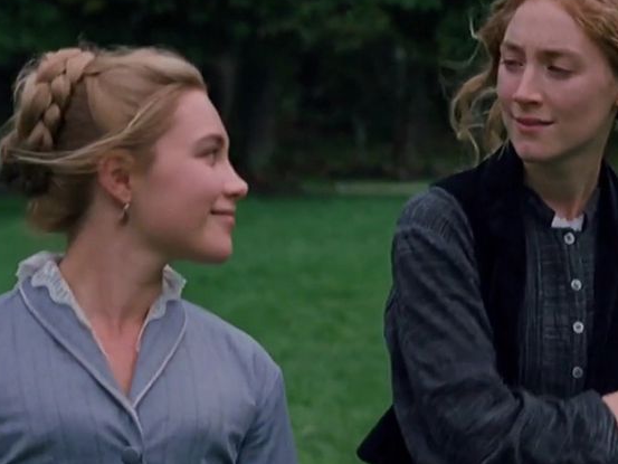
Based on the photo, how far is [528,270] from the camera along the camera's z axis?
4911 mm

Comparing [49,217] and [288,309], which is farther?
[288,309]

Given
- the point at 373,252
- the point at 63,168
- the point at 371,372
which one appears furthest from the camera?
the point at 373,252

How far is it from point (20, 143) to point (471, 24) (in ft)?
5.31

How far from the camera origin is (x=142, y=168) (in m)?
4.48

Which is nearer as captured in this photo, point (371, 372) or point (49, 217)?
point (49, 217)

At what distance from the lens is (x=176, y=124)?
14.8 feet

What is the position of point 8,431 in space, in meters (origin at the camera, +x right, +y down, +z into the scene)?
(-0.42, 0.28, 4.33)

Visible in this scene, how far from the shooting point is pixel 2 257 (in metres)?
25.0

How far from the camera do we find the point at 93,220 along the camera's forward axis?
4.54 metres

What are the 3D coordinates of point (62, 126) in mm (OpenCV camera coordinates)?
(-357, -152, 4473)

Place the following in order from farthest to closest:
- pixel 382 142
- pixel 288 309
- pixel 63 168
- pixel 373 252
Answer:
pixel 382 142 → pixel 373 252 → pixel 288 309 → pixel 63 168

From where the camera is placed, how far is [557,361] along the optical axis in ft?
15.9

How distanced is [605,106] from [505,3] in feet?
0.77

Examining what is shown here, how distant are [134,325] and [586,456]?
2.40 ft

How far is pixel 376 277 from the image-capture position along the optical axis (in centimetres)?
2188

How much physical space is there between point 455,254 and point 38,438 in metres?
0.82

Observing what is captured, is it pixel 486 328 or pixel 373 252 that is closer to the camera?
pixel 486 328

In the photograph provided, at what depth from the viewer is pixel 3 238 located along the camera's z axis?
28.4 metres

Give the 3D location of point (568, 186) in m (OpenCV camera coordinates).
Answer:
(0.42, -0.07, 4.96)

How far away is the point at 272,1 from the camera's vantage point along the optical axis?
135 ft

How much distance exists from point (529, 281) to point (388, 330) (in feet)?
0.85

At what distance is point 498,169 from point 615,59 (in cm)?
26
